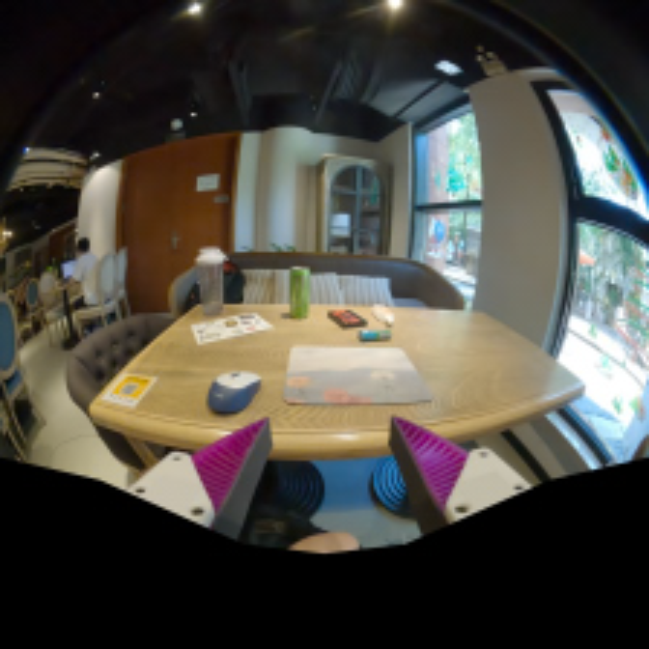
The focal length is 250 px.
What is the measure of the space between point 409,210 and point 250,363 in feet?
8.539

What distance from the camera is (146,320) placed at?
896mm

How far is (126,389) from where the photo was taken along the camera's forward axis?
36.3 centimetres

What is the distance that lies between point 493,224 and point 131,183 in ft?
13.995

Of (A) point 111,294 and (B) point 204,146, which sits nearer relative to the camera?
(A) point 111,294

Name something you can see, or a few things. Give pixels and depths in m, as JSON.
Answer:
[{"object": "wooden table", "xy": [436, 349], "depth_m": 0.599}, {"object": "grey-blue mouse", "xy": [233, 392], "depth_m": 0.362}, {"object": "yellow card", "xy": [128, 389], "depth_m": 0.366}, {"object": "green bottle", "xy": [296, 291], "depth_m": 0.744}, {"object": "sofa", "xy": [334, 282], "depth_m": 1.673}, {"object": "dark cup", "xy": [210, 285], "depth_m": 0.733}]

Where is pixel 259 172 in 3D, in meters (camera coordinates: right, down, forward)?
(-0.852, -1.966, 2.789)

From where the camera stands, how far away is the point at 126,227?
2.558m

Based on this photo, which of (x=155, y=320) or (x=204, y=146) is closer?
(x=155, y=320)

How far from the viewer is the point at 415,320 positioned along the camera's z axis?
808 mm

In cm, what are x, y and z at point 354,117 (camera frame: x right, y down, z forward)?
(37.8, -260.5, 237.0)

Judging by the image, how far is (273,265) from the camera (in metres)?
1.800

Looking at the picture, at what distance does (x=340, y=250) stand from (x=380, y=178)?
3.594 feet

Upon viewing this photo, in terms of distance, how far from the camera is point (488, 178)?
1208mm

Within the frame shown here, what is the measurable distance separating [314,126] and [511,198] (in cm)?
271.3

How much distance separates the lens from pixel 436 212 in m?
2.183

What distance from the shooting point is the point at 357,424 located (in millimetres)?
353

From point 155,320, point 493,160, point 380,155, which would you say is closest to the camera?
point 155,320
